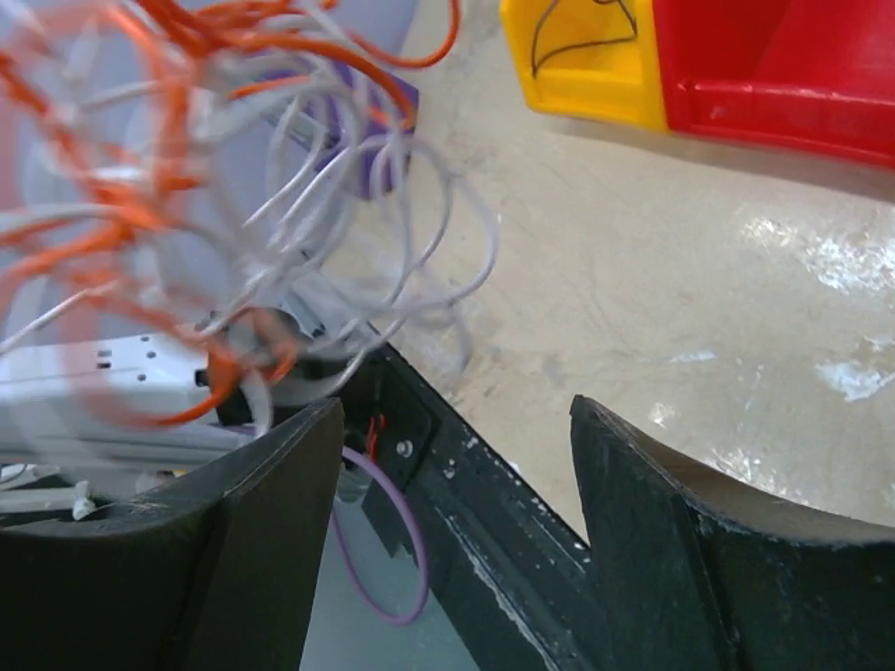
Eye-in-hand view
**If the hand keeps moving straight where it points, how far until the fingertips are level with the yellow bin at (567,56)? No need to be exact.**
Around 29 cm.

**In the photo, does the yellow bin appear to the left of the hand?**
No.

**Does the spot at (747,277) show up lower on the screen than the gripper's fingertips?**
No.

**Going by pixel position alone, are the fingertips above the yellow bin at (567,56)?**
No.

